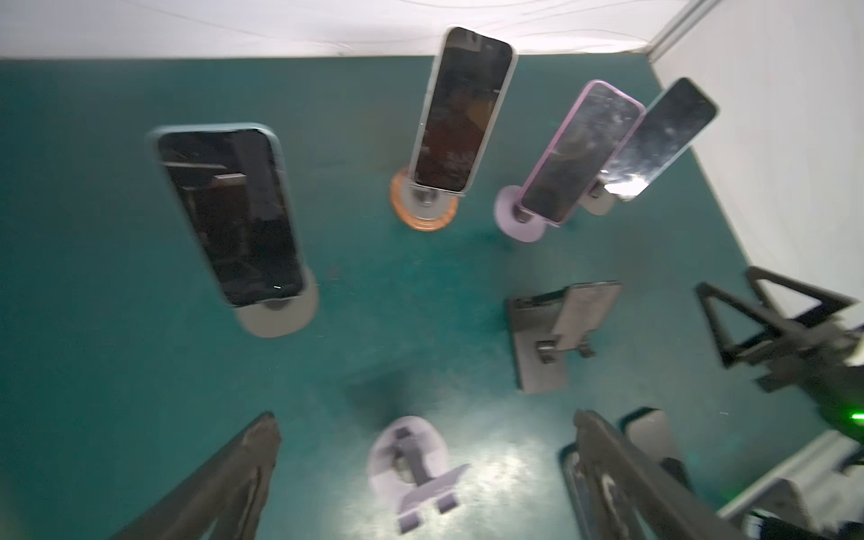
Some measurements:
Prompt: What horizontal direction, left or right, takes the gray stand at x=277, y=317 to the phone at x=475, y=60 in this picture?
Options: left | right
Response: right

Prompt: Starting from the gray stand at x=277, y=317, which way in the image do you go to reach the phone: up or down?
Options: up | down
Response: up

